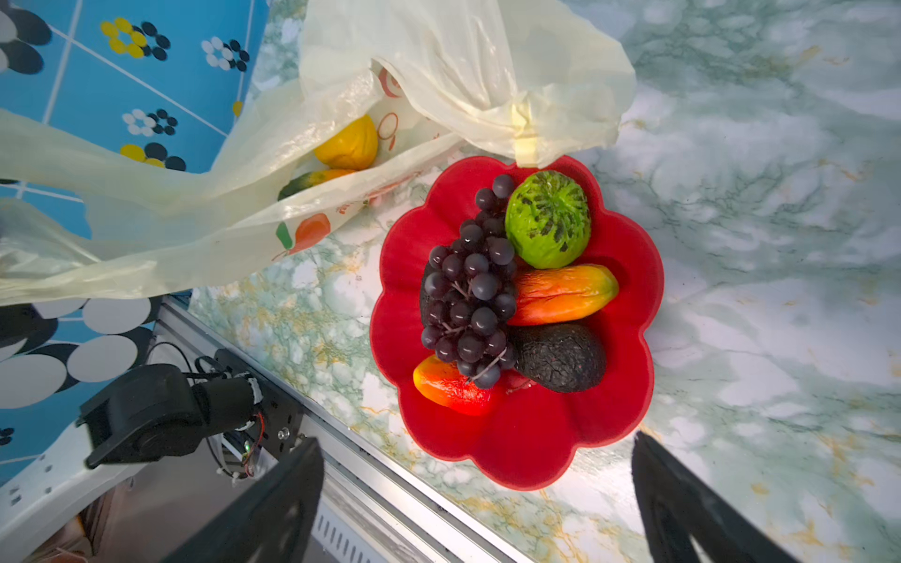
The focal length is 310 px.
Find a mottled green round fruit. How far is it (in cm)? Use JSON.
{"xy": [548, 219], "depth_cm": 21.7}
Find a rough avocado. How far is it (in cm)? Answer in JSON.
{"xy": [561, 358], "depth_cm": 22.4}
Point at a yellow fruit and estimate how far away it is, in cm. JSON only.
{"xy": [348, 143], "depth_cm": 36.3}
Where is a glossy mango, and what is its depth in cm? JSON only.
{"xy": [561, 294], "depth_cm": 24.3}
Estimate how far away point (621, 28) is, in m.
0.290
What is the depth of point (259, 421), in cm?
41.8
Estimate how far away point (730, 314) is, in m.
0.235
